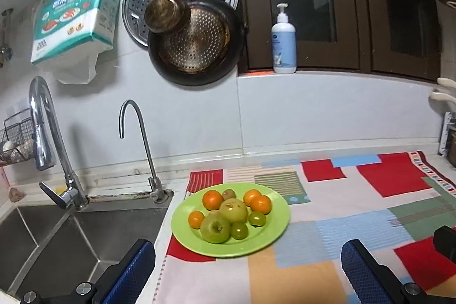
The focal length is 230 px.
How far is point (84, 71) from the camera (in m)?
0.415
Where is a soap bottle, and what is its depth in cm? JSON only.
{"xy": [282, 31], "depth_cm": 46.9}
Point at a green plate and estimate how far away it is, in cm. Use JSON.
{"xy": [260, 238], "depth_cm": 36.1}
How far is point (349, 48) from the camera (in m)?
0.546
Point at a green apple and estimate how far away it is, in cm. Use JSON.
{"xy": [214, 229], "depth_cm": 35.0}
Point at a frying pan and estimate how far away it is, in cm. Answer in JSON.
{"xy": [198, 54], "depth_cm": 44.4}
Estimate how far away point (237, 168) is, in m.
0.600
